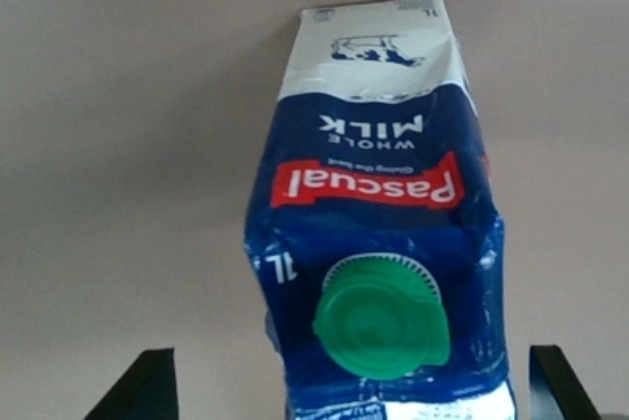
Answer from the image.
- Across, is the green cap bigger than 2 cm? Yes or no?
- yes
